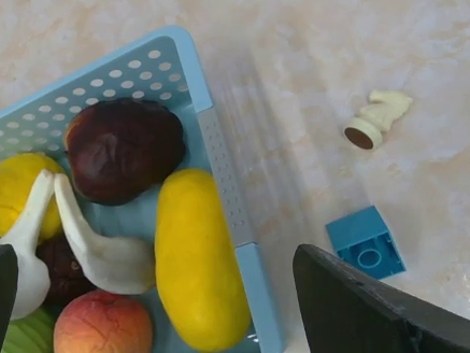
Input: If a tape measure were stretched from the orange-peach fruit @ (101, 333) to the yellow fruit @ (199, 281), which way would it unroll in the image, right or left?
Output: right
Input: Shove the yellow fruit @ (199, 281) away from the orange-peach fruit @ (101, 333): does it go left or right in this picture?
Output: right
